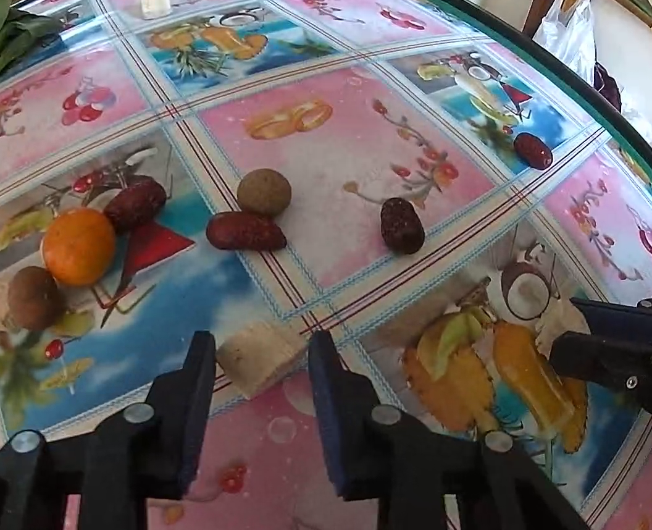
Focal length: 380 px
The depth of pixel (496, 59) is 288 mm.
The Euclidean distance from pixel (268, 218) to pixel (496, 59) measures 285 mm.
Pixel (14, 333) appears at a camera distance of 119 mm.
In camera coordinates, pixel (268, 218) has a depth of 152 mm.
